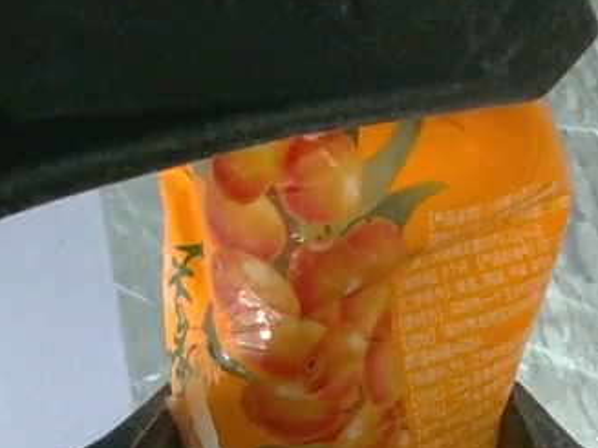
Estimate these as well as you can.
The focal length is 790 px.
**Question:** Tell me: the spot at (50, 32) or the spot at (503, 262), which is nearer the camera?
(A) the spot at (503, 262)
(B) the spot at (50, 32)
**Answer:** (B) the spot at (50, 32)

**Question:** Distance of the spot at (256, 214) from the lens?
(A) 52 mm
(B) 15 mm
(C) 28 mm
(D) 96 mm
**Answer:** (D) 96 mm

**Question:** Quick one: depth of the spot at (392, 291)?
(A) 149 mm
(B) 222 mm
(C) 99 mm
**Answer:** (C) 99 mm

